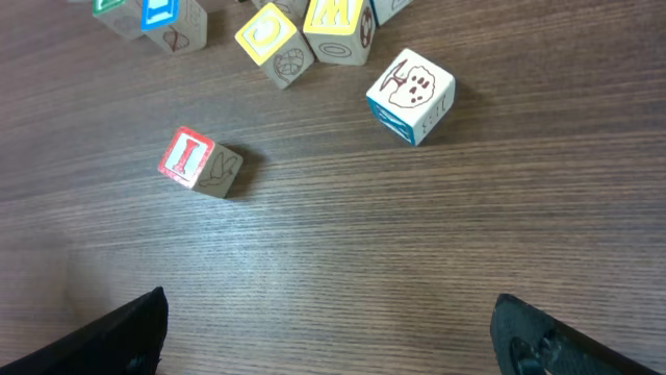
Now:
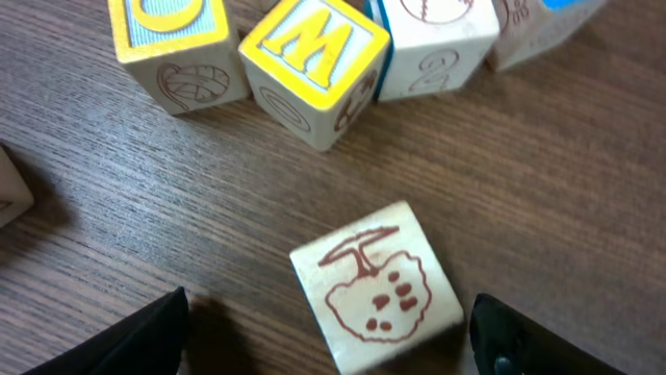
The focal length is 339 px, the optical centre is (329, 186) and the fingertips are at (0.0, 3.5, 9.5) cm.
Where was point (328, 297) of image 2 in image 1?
[389, 100]
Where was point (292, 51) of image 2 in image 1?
[326, 18]
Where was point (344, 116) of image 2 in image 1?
[364, 37]
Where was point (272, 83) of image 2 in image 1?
[324, 38]
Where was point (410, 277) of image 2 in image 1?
[421, 74]
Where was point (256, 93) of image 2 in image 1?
[318, 53]
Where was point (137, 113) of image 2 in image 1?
[266, 98]
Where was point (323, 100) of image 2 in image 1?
[349, 29]
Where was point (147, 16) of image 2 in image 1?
[259, 41]
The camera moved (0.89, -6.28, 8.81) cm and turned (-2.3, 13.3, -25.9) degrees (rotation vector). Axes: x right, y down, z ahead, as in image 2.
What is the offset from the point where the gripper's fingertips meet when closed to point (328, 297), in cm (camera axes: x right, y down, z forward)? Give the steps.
Same point in image 1: (389, 100)
Lens distortion: small
Without the rotation = (389, 100) rotated by (2.3, -13.3, 25.9) degrees = (346, 105)
Parallax in y = 105 - 297 = -192 px
Pixels from centre = 105 - 186 = -81 px
Depth = (focal length · move down - pixels from centre · move ahead) / parallax = (339 · (-6.28) - (-81) · 8.81) / (-192) = (-2128.92 - (-713.61)) / (-192) = -1415.31 / (-192) = 7.4 cm
Right of the camera = (x - centre x) · depth / focal length = (328 - 329) · 7.4 / 339 = 0.0 cm
Down from the camera = (y - centre y) · depth / focal length = (297 - 186) · 7.4 / 339 = 2.4 cm
Offset = (right, down, depth) - fingertips = (0.0, 2.4, 7.4) - (0.0, 3.5, 9.5) = (0.0, -1.1, -2.1) cm
Between the fingers? no
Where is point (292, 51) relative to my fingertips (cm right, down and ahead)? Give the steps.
Same point in image 1: (326, 18)
Lens distortion: small
Without the rotation = (326, 18) rotated by (2.3, -13.3, 25.9) degrees = (327, -1)
Parallax in y = -1 - 51 = -52 px
Pixels from centre = -1 - 186 = -187 px
Depth = (focal length · move down - pixels from centre · move ahead) / parallax = (339 · (-6.28) - (-187) · 8.81) / (-52) = (-2128.92 - (-1647.47)) / (-52) = -481.45 / (-52) = 9.3 cm
Right of the camera = (x - centre x) · depth / focal length = (292 - 329) · 9.3 / 339 = -1.0 cm
Down from the camera = (y - centre y) · depth / focal length = (51 - 186) · 9.3 / 339 = -3.7 cm
Offset = (right, down, depth) - fingertips = (-1.0, -3.7, 9.3) - (0.0, 3.5, 9.5) = (-1.0, -7.2, -0.2) cm
Between the fingers? no
